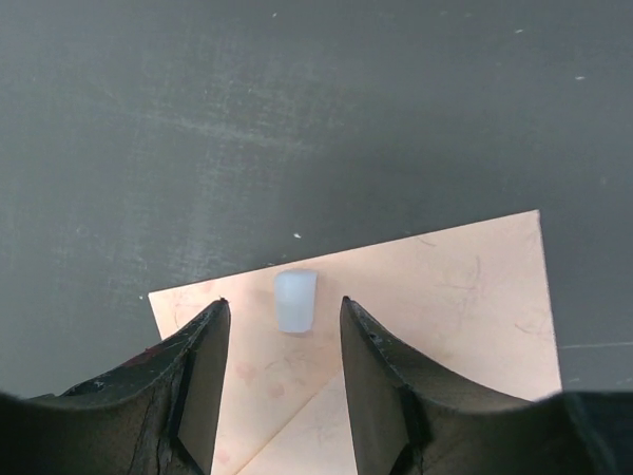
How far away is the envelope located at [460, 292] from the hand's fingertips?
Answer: Estimated at 0.071 m.
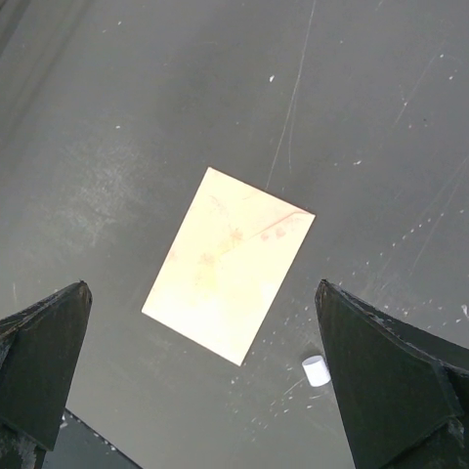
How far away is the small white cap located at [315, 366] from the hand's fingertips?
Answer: Estimated at 0.240 m.
